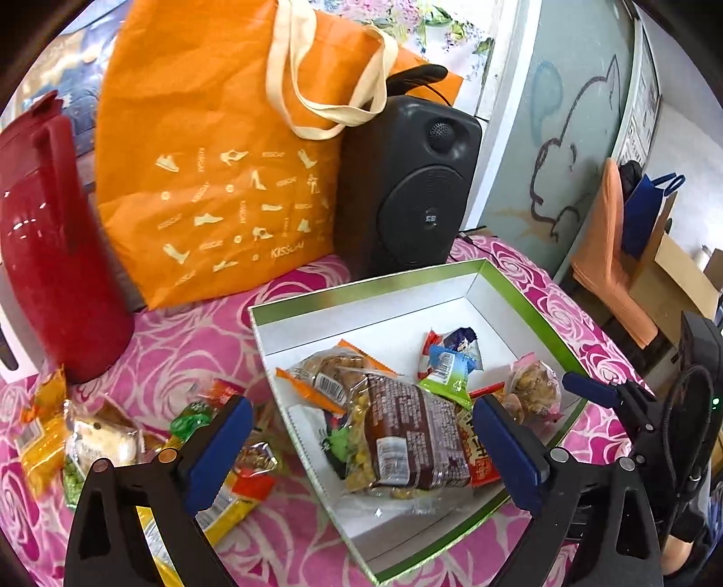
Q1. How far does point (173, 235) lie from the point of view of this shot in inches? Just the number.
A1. 8.0

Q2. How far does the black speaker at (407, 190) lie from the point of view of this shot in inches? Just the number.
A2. 9.4

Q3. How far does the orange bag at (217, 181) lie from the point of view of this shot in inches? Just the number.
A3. 8.3

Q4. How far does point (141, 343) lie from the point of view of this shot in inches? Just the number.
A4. 9.2

